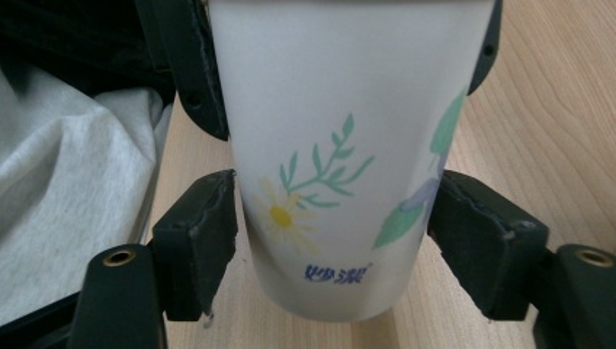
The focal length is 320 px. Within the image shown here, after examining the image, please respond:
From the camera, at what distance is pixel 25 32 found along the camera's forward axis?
0.683 feet

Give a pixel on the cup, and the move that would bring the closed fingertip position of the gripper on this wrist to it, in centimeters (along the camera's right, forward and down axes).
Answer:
(342, 109), offset (-0.3, -5.9, -1.7)

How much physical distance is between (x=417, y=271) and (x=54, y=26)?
280 mm

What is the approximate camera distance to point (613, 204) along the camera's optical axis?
0.154 metres

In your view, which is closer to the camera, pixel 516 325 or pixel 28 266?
pixel 516 325

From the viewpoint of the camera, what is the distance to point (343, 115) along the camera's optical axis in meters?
0.054

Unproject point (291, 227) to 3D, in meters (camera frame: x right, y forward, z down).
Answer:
(-0.004, 0.071, 0.012)

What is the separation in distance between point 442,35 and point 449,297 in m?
0.134

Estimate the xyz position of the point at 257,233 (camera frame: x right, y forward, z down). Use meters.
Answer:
(-0.013, 0.081, 0.015)

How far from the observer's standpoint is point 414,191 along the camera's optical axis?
0.220 feet

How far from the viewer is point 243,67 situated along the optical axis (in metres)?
0.056

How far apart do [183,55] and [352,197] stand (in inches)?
2.30

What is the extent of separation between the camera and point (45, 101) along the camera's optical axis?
0.728ft

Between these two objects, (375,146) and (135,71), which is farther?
(135,71)

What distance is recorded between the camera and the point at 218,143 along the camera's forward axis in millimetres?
214

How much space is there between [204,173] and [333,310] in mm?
144

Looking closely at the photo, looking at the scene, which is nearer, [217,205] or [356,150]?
[356,150]

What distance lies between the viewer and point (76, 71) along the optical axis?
0.803 ft
